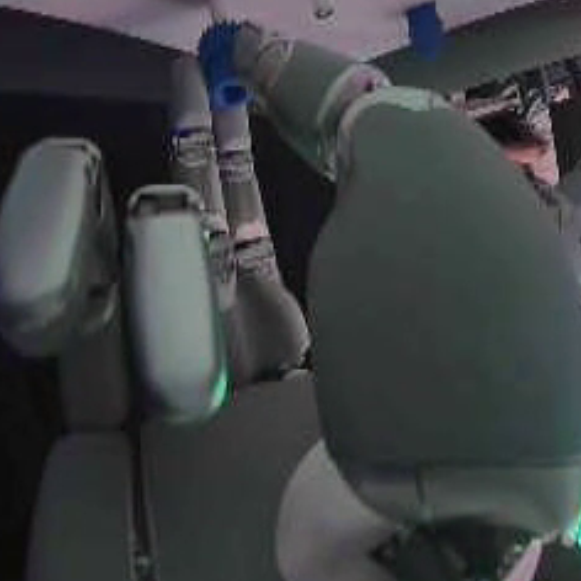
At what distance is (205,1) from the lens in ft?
0.36

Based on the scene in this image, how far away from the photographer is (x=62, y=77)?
0.14 m

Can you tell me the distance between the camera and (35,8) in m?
0.07

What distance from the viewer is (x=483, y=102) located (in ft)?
4.30

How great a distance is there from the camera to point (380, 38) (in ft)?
0.62

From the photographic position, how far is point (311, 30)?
159 mm

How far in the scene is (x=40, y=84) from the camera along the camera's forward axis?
13.8 centimetres

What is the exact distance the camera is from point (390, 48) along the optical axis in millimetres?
212

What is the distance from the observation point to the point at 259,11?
0.13 meters
